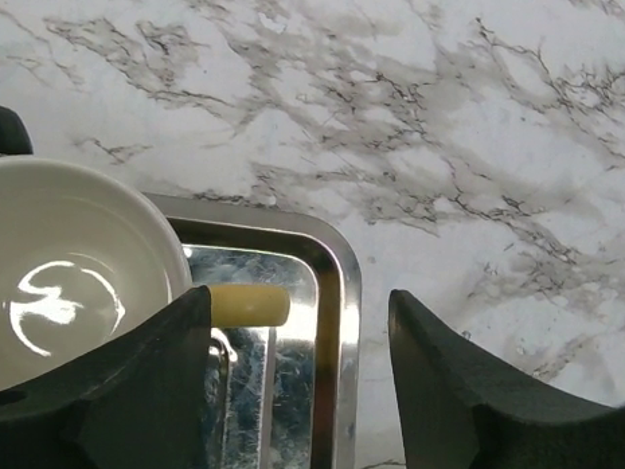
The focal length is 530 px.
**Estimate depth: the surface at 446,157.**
The camera sees the surface at 446,157 at a depth of 321 millimetres.

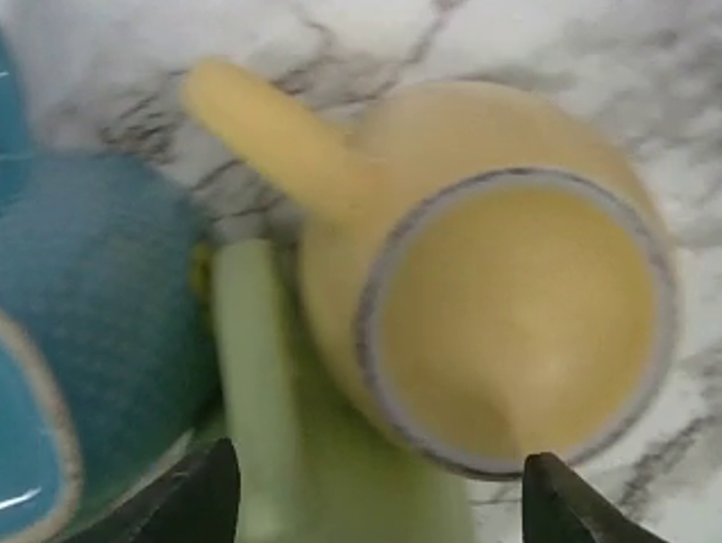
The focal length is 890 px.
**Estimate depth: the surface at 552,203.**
The camera sees the surface at 552,203 at a depth of 145 millimetres.

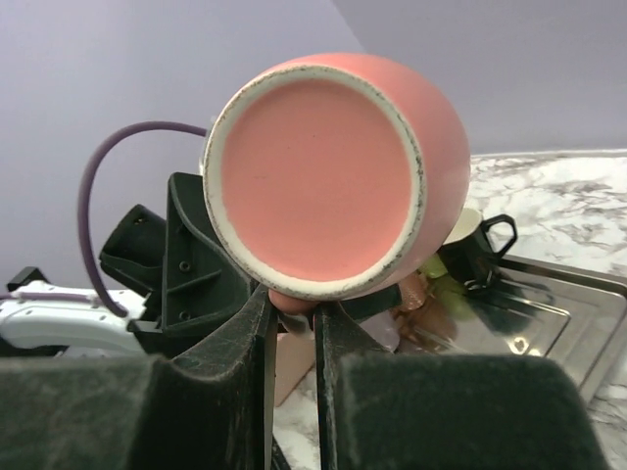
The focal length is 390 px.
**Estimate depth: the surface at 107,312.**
The camera sees the surface at 107,312 at a depth of 378 millimetres.

